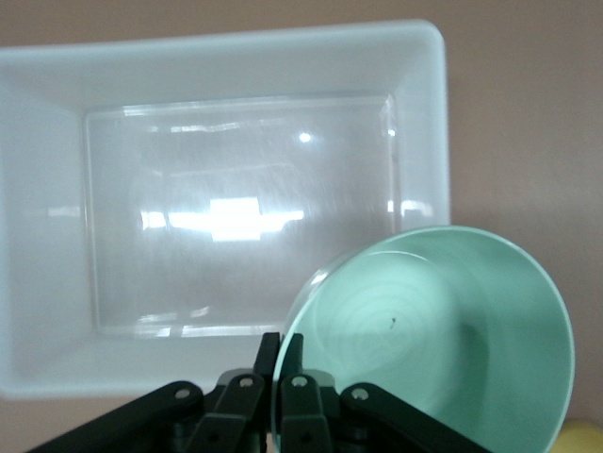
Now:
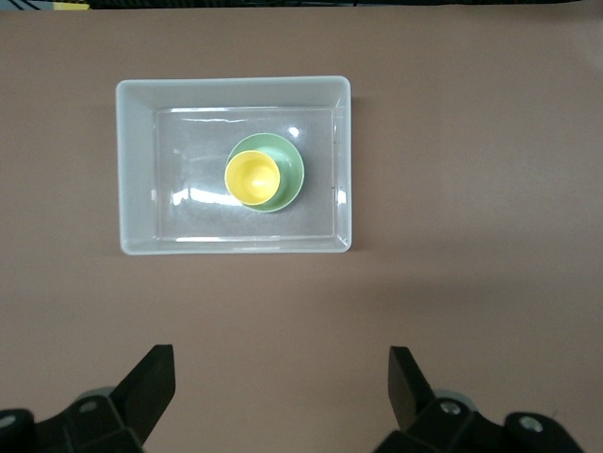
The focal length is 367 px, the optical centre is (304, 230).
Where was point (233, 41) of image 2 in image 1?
out of view
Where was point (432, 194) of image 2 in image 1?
[572, 244]
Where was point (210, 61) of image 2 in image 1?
[174, 26]
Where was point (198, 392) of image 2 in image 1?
out of view
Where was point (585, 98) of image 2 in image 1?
out of view
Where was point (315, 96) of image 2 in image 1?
[362, 75]
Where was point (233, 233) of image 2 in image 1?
[221, 321]
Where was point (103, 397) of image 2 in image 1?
on the gripper
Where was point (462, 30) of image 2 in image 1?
out of view
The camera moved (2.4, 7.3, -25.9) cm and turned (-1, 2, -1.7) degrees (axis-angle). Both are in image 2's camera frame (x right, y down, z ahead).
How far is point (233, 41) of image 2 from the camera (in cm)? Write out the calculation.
Same point in image 1: out of view, so can't triangulate
Estimated depth ≈ 59.3 cm
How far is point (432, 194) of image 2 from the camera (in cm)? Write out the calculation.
Same point in image 1: (572, 244)
Lens distortion: small
With the camera's turn undone = (572, 244) rotated by (1, -2, 1.7) degrees = (552, 245)
Shift in x = 552 − 432 = 120 px
Pixels from centre = 552 − 304 = 248 px
Depth = (focal length × move right − pixels from centre × move ahead) / shift = (367 × 2.4 − 248 × (-25.9)) / 120 = (880.8 − (-6423.2)) / 120 = 7304 / 120 = 60.9 cm
